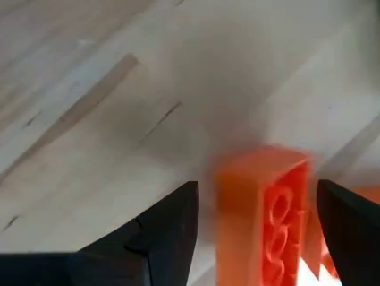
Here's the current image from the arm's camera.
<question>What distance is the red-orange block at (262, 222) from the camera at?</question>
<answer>9.8 centimetres or so.</answer>
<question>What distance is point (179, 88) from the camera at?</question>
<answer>10.6 centimetres or so.</answer>
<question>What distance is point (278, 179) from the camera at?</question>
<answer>9.8 centimetres or so.</answer>
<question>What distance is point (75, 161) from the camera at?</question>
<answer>11.0 centimetres or so.</answer>
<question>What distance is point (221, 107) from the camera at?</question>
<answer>11.1 centimetres or so.</answer>
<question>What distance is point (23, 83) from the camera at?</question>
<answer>9.9 centimetres or so.</answer>
